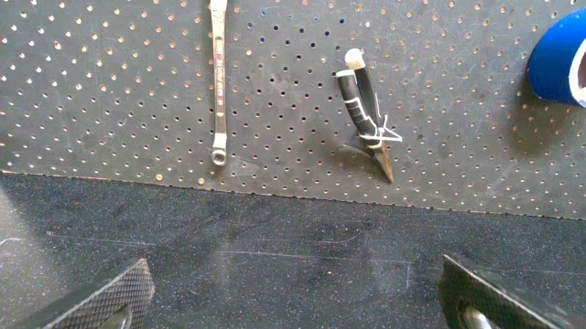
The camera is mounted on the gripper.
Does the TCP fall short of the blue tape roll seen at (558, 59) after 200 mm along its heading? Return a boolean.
true

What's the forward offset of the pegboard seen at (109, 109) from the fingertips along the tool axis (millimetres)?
240 mm

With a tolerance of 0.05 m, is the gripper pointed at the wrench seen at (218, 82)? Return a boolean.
false

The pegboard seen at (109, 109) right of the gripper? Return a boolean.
false

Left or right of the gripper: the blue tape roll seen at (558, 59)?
right

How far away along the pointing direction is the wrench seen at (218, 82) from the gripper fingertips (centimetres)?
23.9 cm

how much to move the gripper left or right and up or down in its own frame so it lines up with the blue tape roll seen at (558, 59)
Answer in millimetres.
244 mm right / 39 mm up

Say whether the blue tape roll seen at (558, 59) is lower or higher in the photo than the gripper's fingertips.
higher

